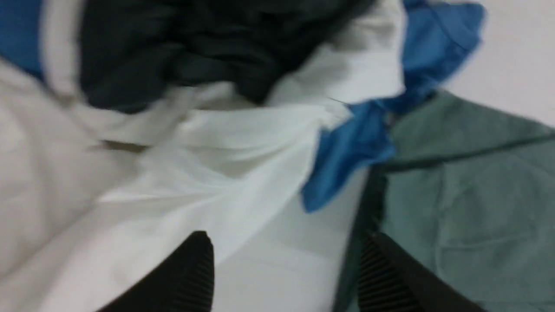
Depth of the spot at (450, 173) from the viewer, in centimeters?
30 centimetres.
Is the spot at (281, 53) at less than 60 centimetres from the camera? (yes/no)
Yes.
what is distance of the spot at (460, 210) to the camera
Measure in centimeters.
30 centimetres.
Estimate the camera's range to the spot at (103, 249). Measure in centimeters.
26 centimetres.
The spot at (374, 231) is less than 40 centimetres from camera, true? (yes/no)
Yes.
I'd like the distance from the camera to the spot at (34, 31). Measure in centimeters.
25 centimetres.
